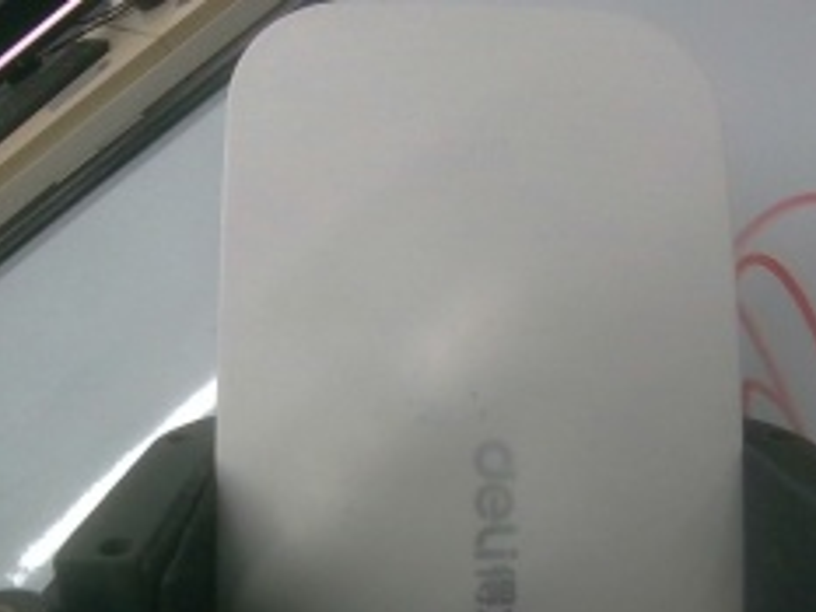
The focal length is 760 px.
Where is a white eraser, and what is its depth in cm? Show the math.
Location: (422, 459)
Edges: (222, 421), (737, 421)
Apparent span = 737 − 222 = 515 px
Physical span ≈ 6.0 cm
Distance = focal length × physical span ÷ apparent span = 760 × 6.0 ÷ 515 = 8.9 cm
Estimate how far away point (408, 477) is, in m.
0.087
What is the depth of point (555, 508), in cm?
8.7
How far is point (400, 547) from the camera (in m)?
0.087
